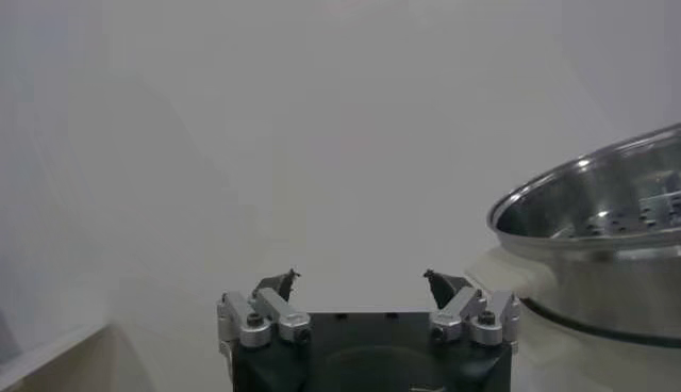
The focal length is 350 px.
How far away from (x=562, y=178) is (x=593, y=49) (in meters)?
0.334

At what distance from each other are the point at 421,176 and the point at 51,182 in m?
0.650

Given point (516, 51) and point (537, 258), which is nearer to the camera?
point (537, 258)

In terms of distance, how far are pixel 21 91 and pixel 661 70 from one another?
108.9 cm

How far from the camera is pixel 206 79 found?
1.937 ft

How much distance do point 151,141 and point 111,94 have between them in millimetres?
104

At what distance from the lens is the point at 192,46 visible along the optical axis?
585mm

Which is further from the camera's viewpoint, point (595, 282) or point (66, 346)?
point (66, 346)

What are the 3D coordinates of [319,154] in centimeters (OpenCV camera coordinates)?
(-3.9, -7.3, 60.3)

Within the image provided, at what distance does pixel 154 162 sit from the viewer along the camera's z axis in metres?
0.605

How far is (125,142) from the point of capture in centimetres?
60.2

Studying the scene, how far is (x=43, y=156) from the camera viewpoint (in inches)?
23.85

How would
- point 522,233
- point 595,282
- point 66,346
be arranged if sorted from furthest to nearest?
1. point 66,346
2. point 522,233
3. point 595,282

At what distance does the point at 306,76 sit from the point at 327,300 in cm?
39.4

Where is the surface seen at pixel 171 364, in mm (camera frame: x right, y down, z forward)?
(-315, 308, 641)

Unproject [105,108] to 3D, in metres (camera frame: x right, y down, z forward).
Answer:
(-0.407, -0.153, 0.596)

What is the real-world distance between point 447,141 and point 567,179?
228 mm

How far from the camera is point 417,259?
625mm

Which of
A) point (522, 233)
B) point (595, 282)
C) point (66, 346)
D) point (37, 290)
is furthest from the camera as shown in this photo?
point (37, 290)

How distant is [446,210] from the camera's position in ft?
2.016

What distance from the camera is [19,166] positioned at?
0.608 m

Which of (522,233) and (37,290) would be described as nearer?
(522,233)

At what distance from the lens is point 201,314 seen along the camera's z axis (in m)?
0.631
